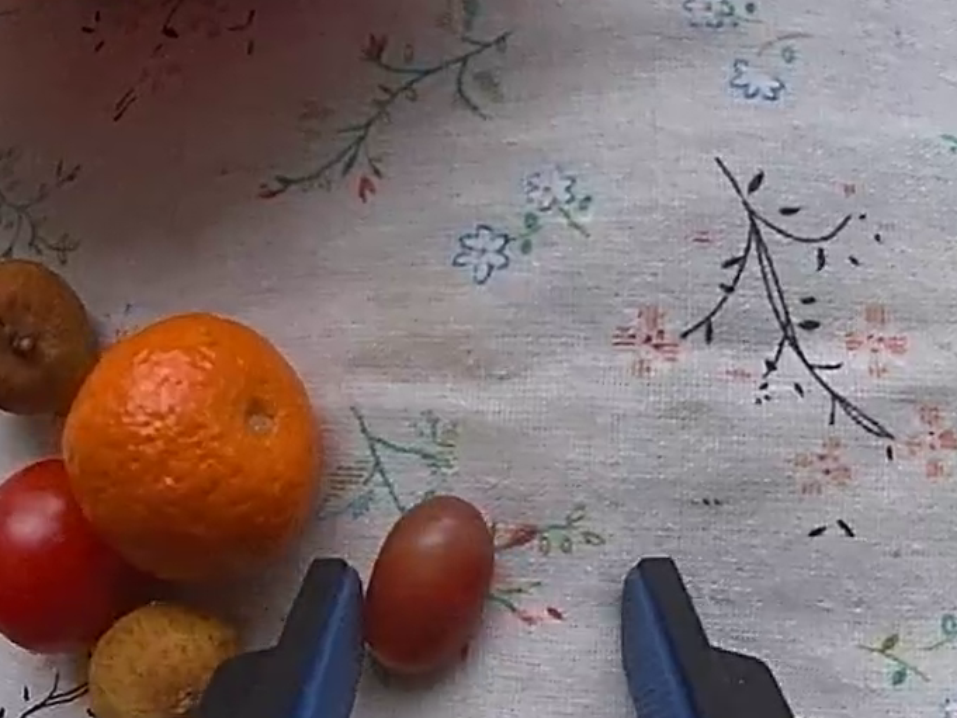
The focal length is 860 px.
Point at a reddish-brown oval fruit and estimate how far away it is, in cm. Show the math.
Position in the image: (427, 582)
Opposite edges: (371, 569), (485, 603)
Size in the image = √((485 − 371)² + (603 − 569)²) = 119 px
Physical size ≈ 1.7 cm
Depth = focal length × physical size ÷ size in the image = 860 × 1.7 ÷ 119 = 12.3 cm
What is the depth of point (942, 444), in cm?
11.9
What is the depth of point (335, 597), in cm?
10.9
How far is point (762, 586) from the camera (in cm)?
12.0
